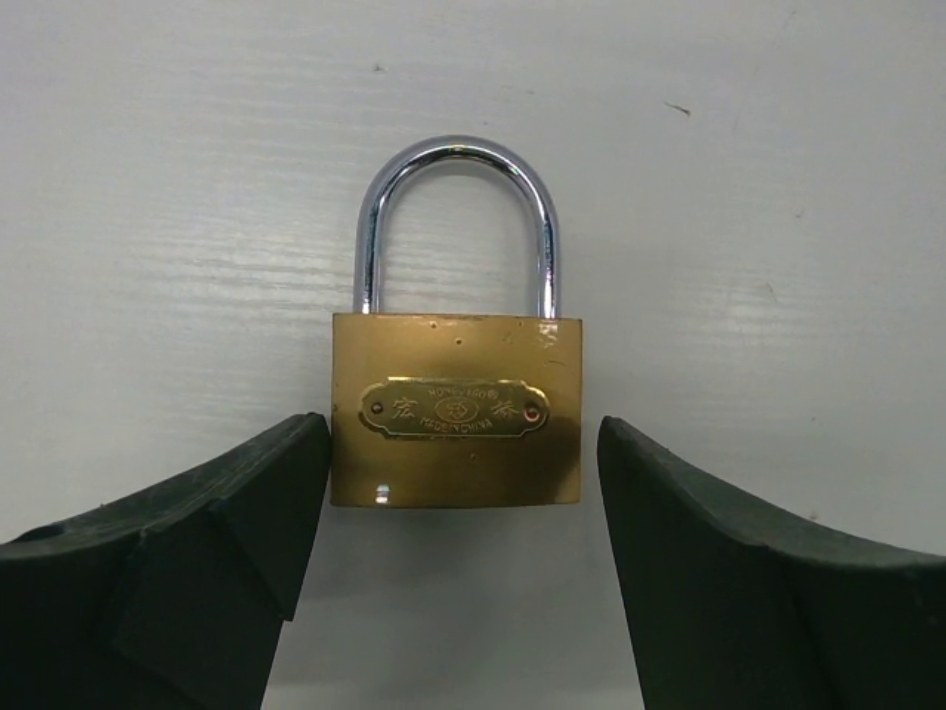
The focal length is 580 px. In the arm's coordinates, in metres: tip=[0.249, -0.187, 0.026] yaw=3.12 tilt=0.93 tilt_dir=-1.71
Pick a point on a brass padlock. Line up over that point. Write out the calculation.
Brass padlock: pixel (456, 407)
Going straight down, the gripper lands at: (461, 423)
Gap right in the image ≈ -0.002 m
Gap up in the image ≈ 0.004 m
Image right, in the arm's axes = (cos(yaw), sin(yaw)) = (cos(3.12), sin(3.12)) = (-1.000, 0.022)
Image up, in the arm's axes = (-sin(yaw), cos(yaw)) = (-0.022, -1.000)
Move = gap right * image right + gap up * image up = -0.002 * (-1.000, 0.022) + 0.004 * (-0.022, -1.000) = (0.002, -0.004) m
New position = tip + move = (0.249, -0.187) + (0.002, -0.004) = (0.251, -0.191) m
Length of the move = sqrt(0.002^2 + (-0.004)^2) = 0.004 m
Lined up before moving (within 0.02 m)? 0.004 < 0.02, so yes
